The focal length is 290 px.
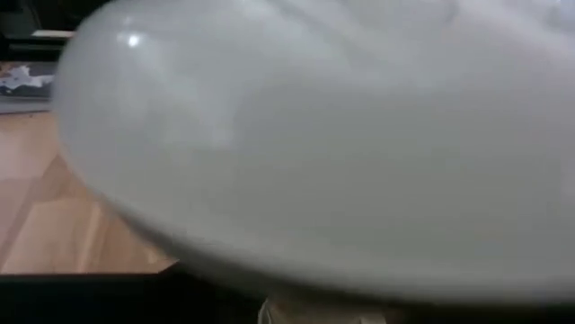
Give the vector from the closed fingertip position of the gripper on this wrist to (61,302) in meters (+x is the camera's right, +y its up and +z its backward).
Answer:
(-0.038, 0.002, 0.075)

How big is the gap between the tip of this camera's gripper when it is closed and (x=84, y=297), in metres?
0.082

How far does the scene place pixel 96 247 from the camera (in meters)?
0.207

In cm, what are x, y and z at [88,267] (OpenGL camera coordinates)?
(-13.5, -7.0, -19.4)

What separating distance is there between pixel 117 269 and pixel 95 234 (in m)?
0.040

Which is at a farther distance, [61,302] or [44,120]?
[44,120]

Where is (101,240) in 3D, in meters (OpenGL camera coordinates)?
(-0.138, -0.057, -0.213)

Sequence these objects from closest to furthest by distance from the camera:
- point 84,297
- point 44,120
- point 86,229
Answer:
1. point 84,297
2. point 86,229
3. point 44,120

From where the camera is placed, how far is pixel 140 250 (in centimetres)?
21.0

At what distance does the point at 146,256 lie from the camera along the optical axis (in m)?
0.206

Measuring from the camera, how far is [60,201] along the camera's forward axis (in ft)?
0.780

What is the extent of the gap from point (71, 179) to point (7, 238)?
6.7 cm

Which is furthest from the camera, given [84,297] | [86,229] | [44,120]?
[44,120]

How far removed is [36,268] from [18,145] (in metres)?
0.170

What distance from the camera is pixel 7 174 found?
0.256 meters

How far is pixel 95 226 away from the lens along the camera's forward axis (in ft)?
0.729

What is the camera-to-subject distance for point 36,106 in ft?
1.129

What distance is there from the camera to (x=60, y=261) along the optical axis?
0.641 feet

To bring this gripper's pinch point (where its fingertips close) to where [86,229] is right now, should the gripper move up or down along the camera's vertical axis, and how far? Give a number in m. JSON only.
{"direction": "down", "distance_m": 0.031}

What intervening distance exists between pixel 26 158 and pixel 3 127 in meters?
0.075

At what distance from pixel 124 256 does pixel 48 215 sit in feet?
0.255

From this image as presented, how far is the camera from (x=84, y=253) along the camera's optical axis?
0.664 ft

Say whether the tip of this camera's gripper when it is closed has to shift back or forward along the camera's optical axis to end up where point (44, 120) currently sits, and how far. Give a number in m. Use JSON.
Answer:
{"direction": "forward", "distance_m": 0.221}

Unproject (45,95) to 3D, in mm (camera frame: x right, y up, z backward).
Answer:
(-302, 85, -357)

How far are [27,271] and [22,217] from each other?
0.055m
